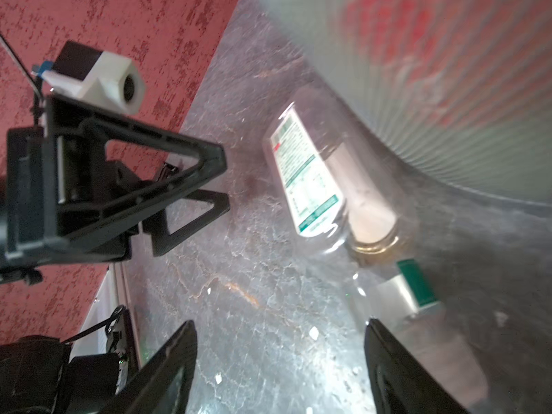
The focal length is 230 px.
* **the surface at (66, 291) camera depth:** 55 cm
* **the surface at (266, 264) camera depth:** 22 cm
* **the surface at (128, 101) camera depth:** 19 cm
* **the surface at (129, 318) camera depth:** 40 cm
